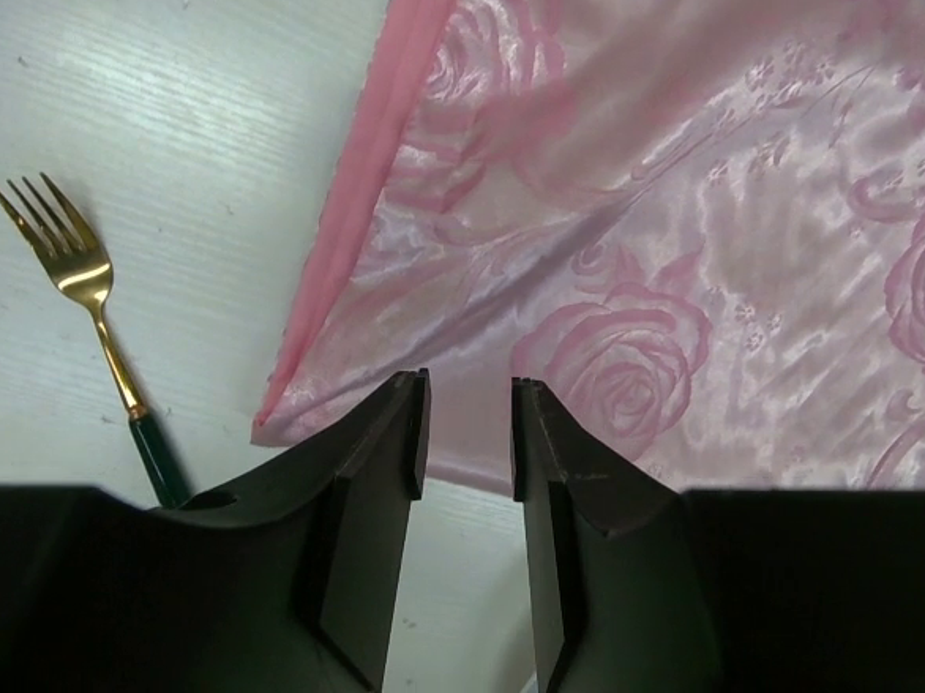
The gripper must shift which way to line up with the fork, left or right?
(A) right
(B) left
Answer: (B) left
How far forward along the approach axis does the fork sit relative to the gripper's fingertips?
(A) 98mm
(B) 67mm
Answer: (A) 98mm
